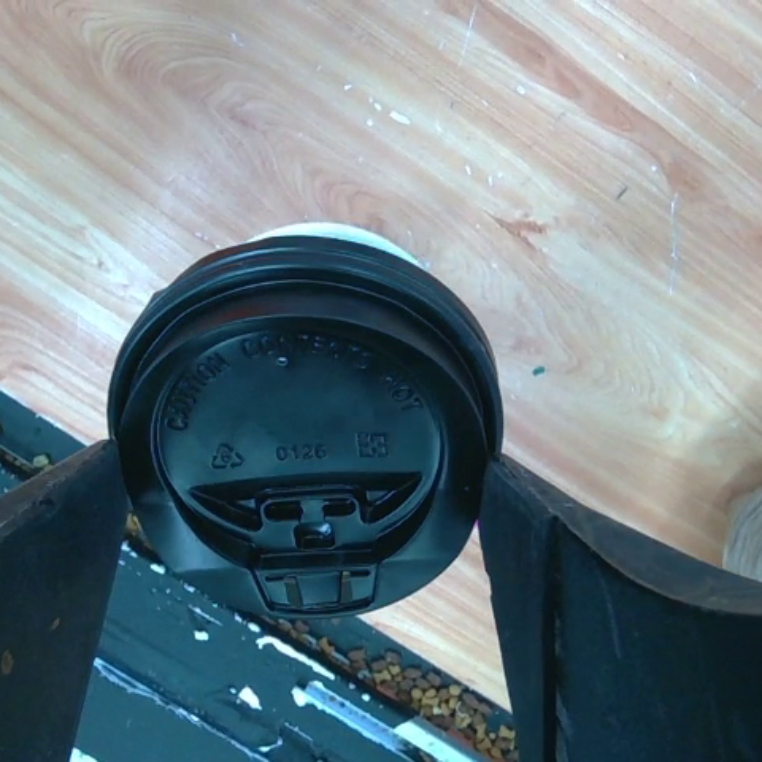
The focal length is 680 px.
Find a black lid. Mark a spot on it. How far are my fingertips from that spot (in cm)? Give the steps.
Where the fingertips would meet: at (300, 460), depth ≈ 14.9 cm
Black lid: at (308, 408), depth ≈ 13.2 cm
Ahead = object depth - fingertip depth = 13.2 - 14.9 = -1.7 cm
Right of the fingertips ≈ 0.2 cm
Down from the fingertips ≈ -1.2 cm
Total distance = √(ahead² + right² + down²) = √((-1.7)² + 0.2² + (-1.2)²) = 2.1 cm
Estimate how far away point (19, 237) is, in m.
0.318
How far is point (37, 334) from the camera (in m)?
0.327
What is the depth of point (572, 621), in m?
0.087
